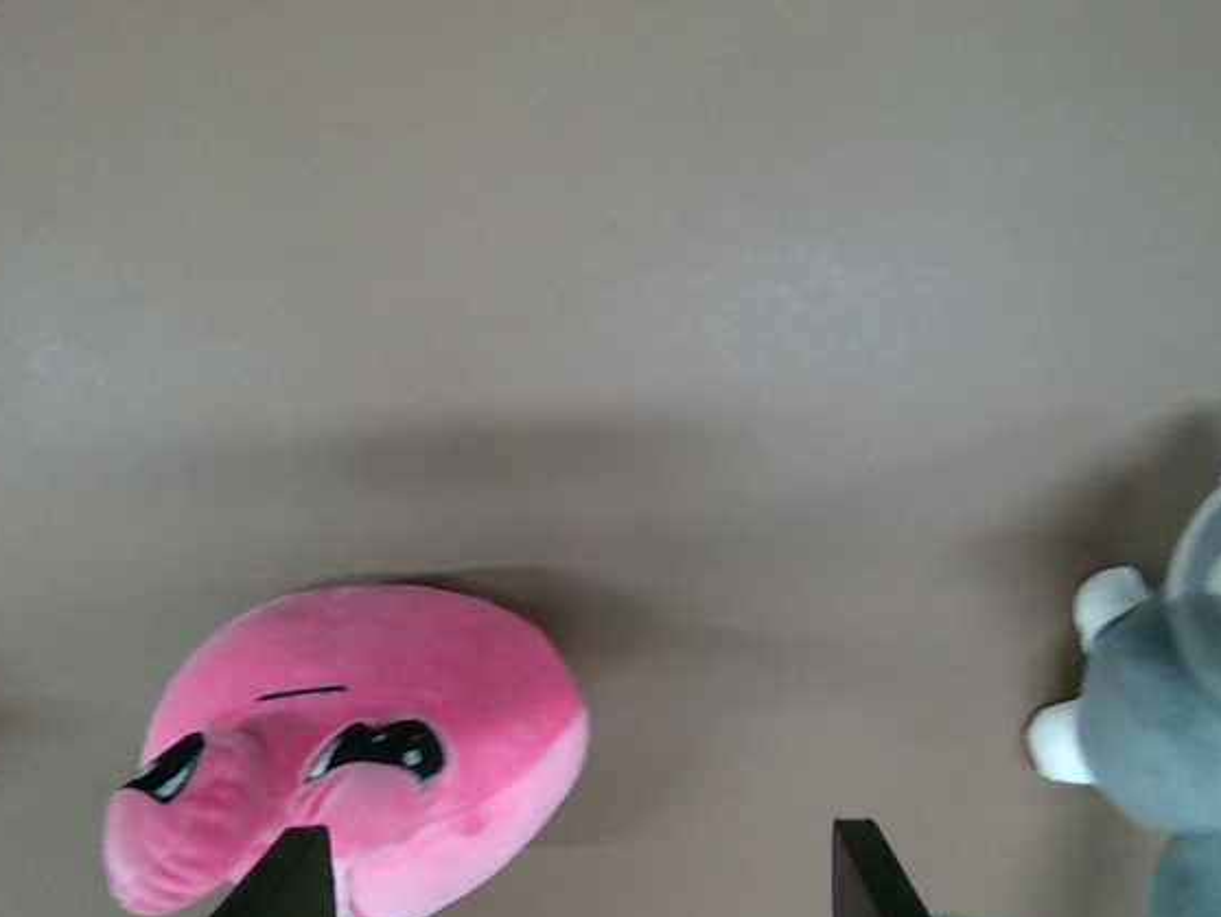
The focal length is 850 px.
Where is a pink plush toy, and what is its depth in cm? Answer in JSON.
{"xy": [403, 716], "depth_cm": 29.7}
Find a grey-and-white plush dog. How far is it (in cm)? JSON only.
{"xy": [1200, 721], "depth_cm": 33.9}
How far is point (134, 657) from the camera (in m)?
0.457
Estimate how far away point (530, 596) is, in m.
0.438
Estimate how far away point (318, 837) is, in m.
0.144
